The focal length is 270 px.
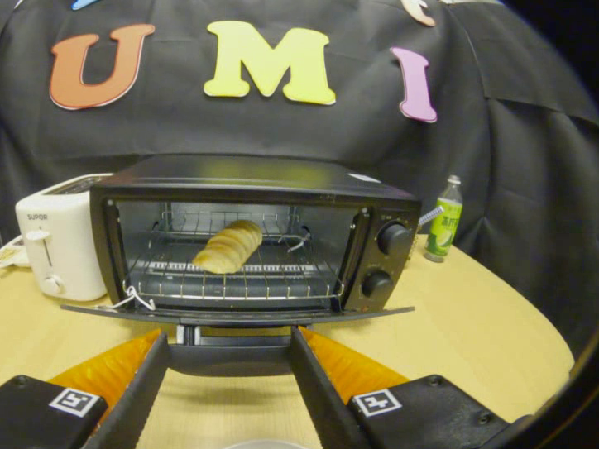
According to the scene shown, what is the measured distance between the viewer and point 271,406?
18.8 cm

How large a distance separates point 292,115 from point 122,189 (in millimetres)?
541

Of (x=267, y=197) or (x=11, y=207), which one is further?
(x=11, y=207)

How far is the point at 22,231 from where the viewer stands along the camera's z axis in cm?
18.8

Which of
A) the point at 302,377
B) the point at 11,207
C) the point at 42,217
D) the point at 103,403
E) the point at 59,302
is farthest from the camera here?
the point at 11,207

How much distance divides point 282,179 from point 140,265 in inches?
8.14

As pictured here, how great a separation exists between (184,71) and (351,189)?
57.7 centimetres

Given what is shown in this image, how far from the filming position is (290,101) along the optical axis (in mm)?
617

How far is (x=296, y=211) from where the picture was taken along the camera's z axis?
1.516 feet

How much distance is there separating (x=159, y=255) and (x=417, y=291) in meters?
0.418

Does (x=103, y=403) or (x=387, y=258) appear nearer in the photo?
(x=103, y=403)

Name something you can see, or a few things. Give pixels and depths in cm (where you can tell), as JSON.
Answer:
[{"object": "door handle", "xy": [230, 359], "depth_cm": 13.3}, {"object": "black toaster oven", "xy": [258, 234]}, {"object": "green bottle", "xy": [445, 220], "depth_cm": 50.0}, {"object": "white pop-up toaster", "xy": [59, 246], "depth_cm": 21.1}]

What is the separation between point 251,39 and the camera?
0.547m

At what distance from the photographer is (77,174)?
483 millimetres

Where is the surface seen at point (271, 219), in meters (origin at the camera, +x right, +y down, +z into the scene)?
(-0.048, -0.010, 0.465)

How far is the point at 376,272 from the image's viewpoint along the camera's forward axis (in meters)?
0.281

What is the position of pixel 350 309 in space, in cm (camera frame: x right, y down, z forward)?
(6.4, 11.2, 29.5)

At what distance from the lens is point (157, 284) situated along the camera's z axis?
28.4cm
